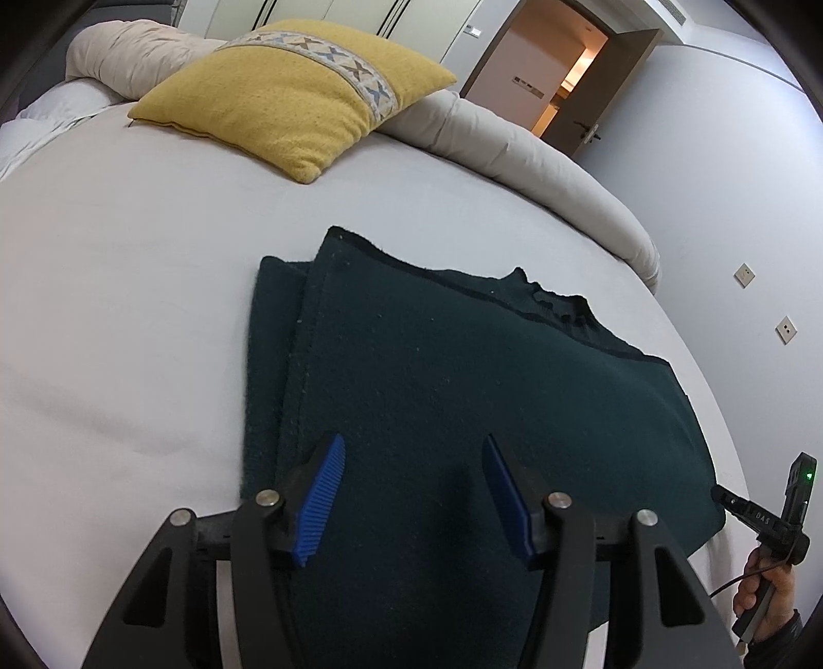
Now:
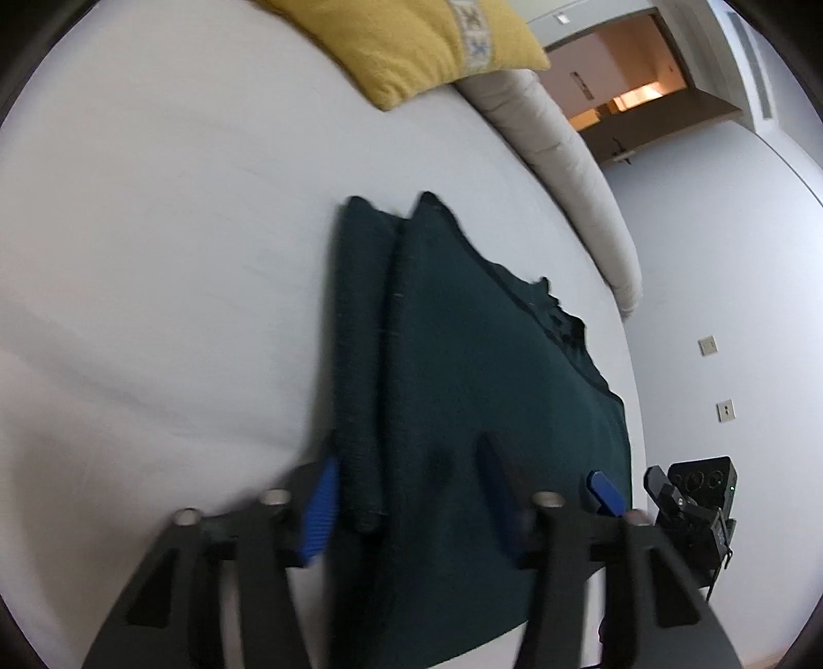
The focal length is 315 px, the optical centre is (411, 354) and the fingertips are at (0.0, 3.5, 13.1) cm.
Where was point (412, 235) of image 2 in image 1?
[315, 268]
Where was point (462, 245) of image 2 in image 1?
[381, 261]
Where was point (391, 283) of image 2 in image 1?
[299, 313]
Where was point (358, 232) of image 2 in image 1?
[263, 283]
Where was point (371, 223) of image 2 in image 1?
[279, 273]
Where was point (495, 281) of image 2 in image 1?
[436, 283]
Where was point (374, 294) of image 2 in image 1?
[282, 327]
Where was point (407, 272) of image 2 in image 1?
[309, 299]
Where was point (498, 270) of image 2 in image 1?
[442, 274]
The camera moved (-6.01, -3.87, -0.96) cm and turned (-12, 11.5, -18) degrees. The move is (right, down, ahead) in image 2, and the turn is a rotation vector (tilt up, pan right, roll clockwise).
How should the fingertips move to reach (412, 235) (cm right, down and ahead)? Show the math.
Match in image 1: (315, 268)
Lens distortion: small
Corrected for the turn = (315, 268) rotated by (12, -11.5, 18) degrees = (277, 139)
Shift in x = 277 - 412 = -135 px
Pixels from centre = 277 - 411 = -134 px
Depth = (focal length * move right - pixels from centre * move ahead) / shift = (315 * (-6.01) - (-134) * (-0.96)) / (-135) = (-1893.15 - 128.64) / (-135) = -2021.79 / (-135) = 15.0 cm
Right of the camera ≈ 0.1 cm
Down from the camera ≈ -5.9 cm
From the fingertips = (right, down, depth) - fingertips = (0.1, -5.9, 15.0) - (0.0, 3.5, 13.1) = (0.1, -9.4, 1.9) cm
Between the fingers? no
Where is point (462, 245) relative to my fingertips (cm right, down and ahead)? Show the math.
Match in image 1: (381, 261)
Lens distortion: small
Corrected for the turn = (381, 261) rotated by (12, -11.5, 18) degrees = (356, 164)
Shift in x = 356 - 462 = -106 px
Pixels from centre = 356 - 411 = -55 px
Depth = (focal length * move right - pixels from centre * move ahead) / shift = (315 * (-6.01) - (-55) * (-0.96)) / (-106) = (-1893.15 - 52.8) / (-106) = -1945.95 / (-106) = 18.4 cm
Right of the camera ≈ 3.1 cm
Down from the camera ≈ -6.7 cm
From the fingertips = (right, down, depth) - fingertips = (3.1, -6.7, 18.4) - (0.0, 3.5, 13.1) = (3.1, -10.2, 5.3) cm
Between the fingers? no
